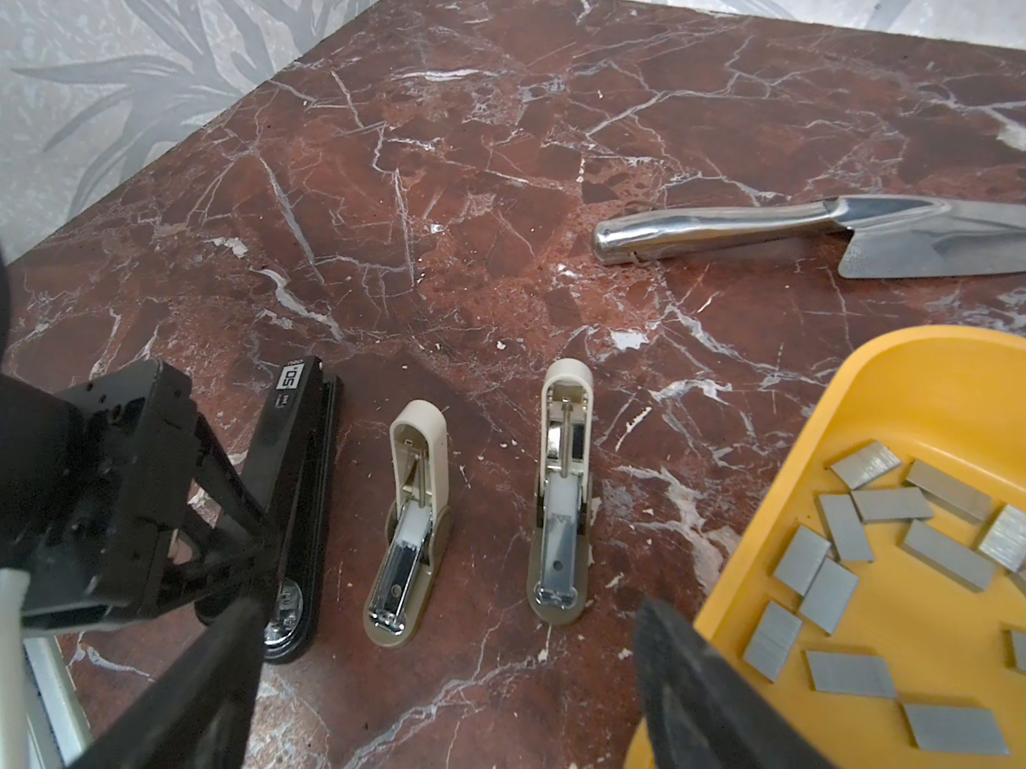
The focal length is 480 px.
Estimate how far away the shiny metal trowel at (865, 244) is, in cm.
26.9
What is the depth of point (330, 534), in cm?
26.8
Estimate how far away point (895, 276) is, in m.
0.273
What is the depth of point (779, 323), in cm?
27.8
